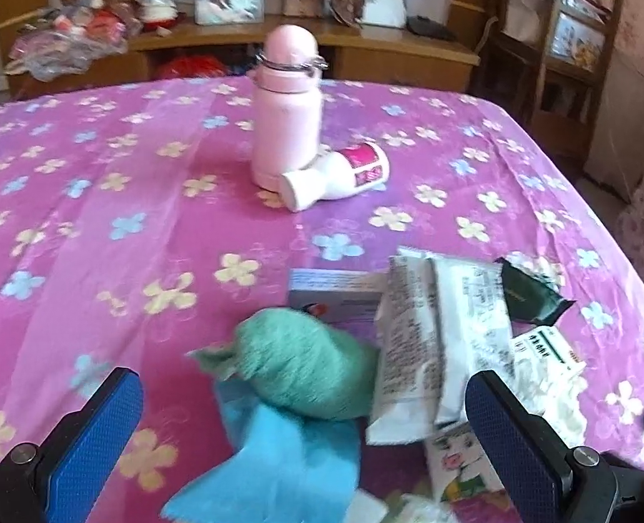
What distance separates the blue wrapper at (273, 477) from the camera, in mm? about 139 mm
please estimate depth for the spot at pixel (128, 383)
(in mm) about 98 mm
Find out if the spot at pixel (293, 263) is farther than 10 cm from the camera yes
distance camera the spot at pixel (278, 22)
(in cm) about 126 cm
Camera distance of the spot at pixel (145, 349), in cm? about 25 cm
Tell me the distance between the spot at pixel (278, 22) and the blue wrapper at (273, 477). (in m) about 1.51 m
